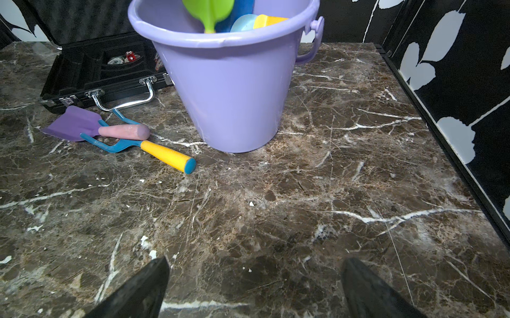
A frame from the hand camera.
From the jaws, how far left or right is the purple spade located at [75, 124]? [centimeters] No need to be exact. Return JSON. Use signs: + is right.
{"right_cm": -34}

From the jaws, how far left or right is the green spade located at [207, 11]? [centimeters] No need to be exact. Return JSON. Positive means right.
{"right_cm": -6}

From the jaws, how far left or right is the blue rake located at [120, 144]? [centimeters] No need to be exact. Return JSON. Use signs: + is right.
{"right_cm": -23}

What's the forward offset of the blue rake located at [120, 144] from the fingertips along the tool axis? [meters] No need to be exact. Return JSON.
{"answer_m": 0.23}

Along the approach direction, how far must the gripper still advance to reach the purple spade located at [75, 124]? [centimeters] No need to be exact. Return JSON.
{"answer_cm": 27}

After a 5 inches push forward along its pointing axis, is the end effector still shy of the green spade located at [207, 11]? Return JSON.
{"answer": true}

